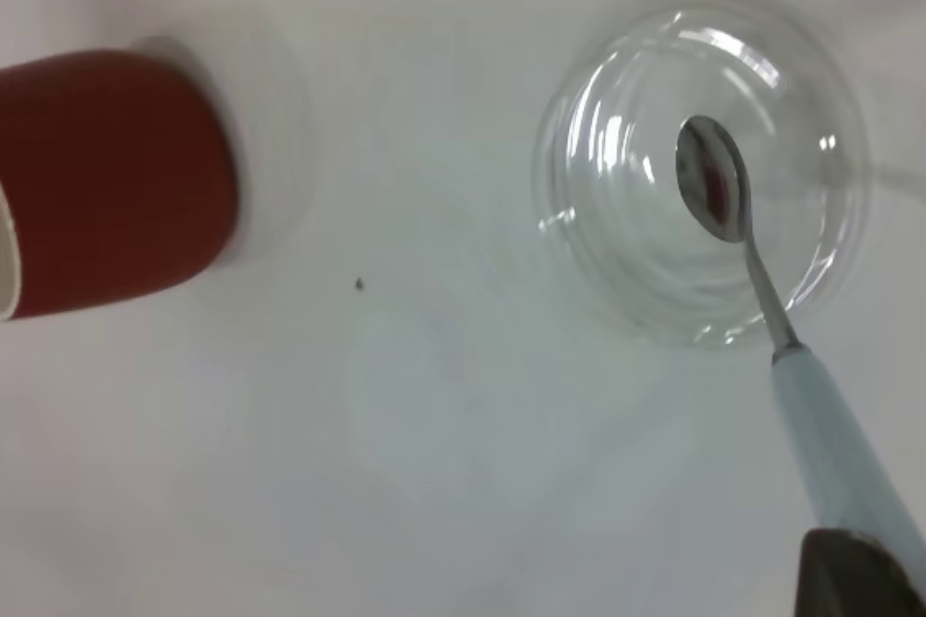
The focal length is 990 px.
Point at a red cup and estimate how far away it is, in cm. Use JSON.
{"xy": [118, 175], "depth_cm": 34.0}
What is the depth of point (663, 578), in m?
0.311
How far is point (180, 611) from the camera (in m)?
0.547
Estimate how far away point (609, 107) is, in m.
0.267
